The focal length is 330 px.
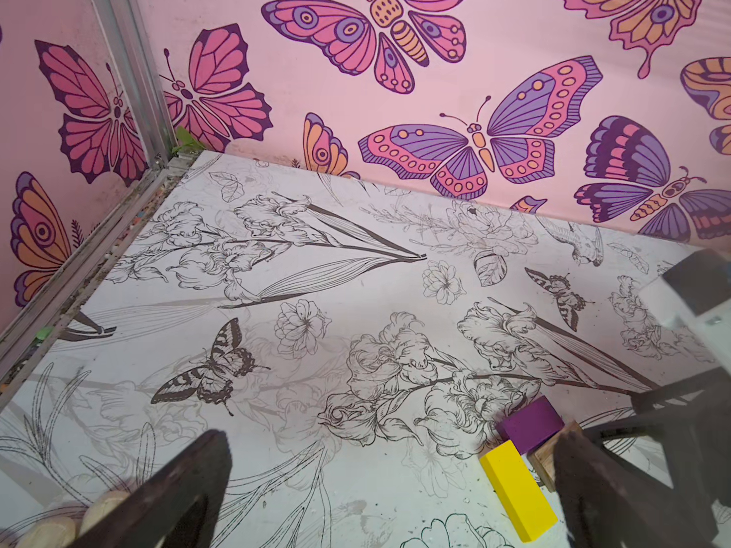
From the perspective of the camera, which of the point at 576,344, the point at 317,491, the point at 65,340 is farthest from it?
the point at 576,344

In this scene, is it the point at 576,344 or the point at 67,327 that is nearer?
the point at 67,327

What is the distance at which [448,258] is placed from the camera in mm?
439

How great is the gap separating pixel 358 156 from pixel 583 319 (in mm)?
384

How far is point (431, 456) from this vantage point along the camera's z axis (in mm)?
290

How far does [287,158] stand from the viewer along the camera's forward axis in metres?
0.54

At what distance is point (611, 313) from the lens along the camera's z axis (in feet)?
1.36

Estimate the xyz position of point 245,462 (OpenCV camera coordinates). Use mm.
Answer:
(-91, 136, 274)

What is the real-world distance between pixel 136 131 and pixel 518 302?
57.0 cm

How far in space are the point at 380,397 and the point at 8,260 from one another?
37.9 cm

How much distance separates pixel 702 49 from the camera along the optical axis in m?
0.37

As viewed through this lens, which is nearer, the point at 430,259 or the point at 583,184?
the point at 430,259

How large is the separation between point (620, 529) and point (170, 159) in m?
0.62

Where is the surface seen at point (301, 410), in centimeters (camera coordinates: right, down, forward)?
(-5.4, 11.1, 30.1)

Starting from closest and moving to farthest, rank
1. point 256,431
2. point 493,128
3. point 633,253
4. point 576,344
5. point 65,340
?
point 256,431, point 65,340, point 576,344, point 493,128, point 633,253

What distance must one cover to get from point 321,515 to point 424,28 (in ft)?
1.58

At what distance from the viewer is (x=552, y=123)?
1.486 ft

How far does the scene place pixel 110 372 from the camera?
0.30m

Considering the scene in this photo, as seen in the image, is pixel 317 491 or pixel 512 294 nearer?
pixel 317 491

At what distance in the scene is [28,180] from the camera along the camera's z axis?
359mm

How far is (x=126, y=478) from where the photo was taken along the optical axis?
260 mm

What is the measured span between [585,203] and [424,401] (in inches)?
17.69

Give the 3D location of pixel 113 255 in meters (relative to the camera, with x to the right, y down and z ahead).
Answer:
(-0.271, -0.020, 0.388)
